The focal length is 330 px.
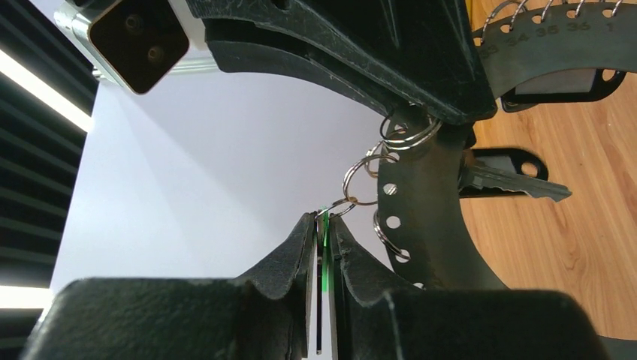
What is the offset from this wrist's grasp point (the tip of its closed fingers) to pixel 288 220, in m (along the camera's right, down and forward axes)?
(-0.085, 0.072, 0.623)

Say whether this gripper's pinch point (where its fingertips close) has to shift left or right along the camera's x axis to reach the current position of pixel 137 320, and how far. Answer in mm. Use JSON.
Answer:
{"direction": "left", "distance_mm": 17}

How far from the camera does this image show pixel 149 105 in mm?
914

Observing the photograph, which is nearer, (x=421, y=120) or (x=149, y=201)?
(x=421, y=120)

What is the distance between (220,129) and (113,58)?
2.496 ft

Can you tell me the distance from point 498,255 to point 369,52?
51.1 cm

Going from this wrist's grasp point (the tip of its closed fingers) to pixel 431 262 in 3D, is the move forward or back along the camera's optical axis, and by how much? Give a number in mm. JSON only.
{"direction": "back", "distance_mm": 27}

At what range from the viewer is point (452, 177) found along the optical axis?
4.74 inches

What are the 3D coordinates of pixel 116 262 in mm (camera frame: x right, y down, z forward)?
(-493, 187, 761)

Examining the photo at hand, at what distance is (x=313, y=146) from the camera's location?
841 mm

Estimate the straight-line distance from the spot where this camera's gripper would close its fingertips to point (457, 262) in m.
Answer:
0.060

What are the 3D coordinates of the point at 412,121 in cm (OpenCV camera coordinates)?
(3.2, -2.3, 11.8)

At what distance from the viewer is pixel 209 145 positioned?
0.857 m

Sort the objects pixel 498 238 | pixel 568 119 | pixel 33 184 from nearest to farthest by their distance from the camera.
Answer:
pixel 568 119
pixel 498 238
pixel 33 184

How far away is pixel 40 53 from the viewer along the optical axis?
6.740 feet

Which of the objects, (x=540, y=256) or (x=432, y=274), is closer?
(x=432, y=274)

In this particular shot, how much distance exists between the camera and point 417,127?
0.118 m

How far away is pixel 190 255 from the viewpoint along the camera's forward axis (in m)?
0.755

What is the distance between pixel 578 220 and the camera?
341mm

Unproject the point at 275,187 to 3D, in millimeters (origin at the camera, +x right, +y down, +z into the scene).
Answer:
(-121, 12, 804)

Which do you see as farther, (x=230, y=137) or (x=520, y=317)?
(x=230, y=137)

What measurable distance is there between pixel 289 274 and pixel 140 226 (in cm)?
83.5

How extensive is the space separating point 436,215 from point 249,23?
10.7 cm

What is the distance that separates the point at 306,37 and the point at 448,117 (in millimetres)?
59

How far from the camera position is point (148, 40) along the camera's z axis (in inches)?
6.02

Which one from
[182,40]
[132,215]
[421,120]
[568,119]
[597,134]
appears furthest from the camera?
[132,215]

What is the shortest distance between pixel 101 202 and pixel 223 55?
0.858m
